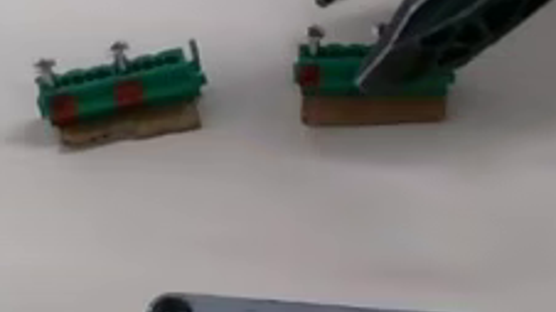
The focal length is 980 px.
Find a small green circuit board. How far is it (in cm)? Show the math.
Location: (148, 82)
Opposite edges: (36, 98), (202, 75)
Span in pixels = sqrt((202 - 36)^2 + (98 - 75)^2) = 168 px
True span: about 4.8 cm
Depth = focal length * true span / span in pixels = 980 * 4.8 / 168 = 28.0 cm
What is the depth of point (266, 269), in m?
0.264
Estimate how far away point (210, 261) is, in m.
0.265
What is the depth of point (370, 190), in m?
0.283
